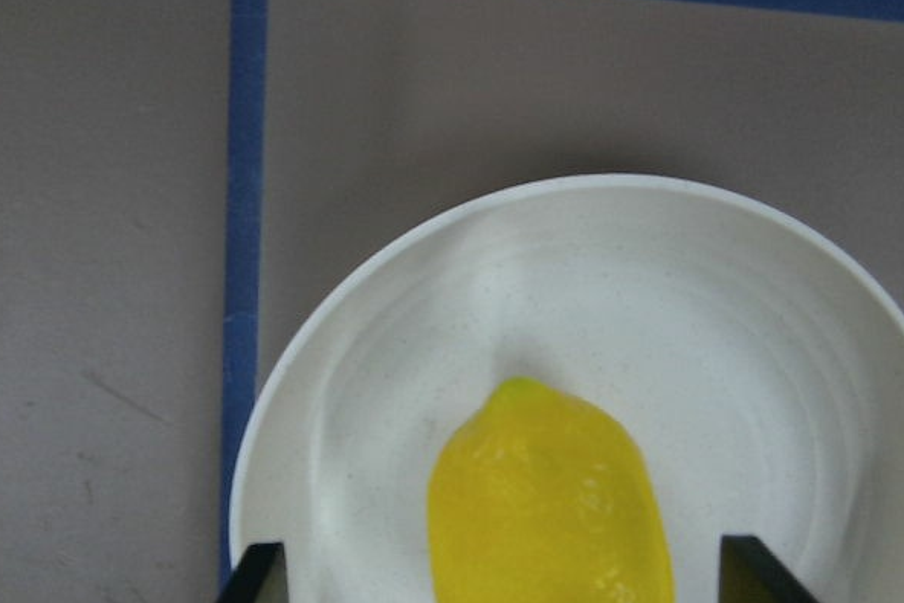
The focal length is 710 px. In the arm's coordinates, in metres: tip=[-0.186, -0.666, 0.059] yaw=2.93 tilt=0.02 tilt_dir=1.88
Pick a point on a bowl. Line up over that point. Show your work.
Bowl: at (764, 374)
Where the gripper would land: (498, 554)
Error right in the picture ≈ 0.081 m
Error up in the picture ≈ 0.028 m
Picture right, in the arm's axes = (cos(yaw), sin(yaw)) = (cos(2.93), sin(2.93)) = (-0.978, 0.210)
Picture up, in the arm's axes = (-sin(yaw), cos(yaw)) = (-0.210, -0.978)
Move = error right × picture right + error up × picture up = 0.081 × (-0.978, 0.210) + 0.028 × (-0.210, -0.978) = (-0.085, -0.010) m
New position = tip + move = (-0.186, -0.666) + (-0.085, -0.010) = (-0.271, -0.676) m
Distance to move = √((-0.085)² + (-0.010)²) = 0.086 m
Already lined up (within 0.02 m)? 0.086 ≥ 0.02, so no
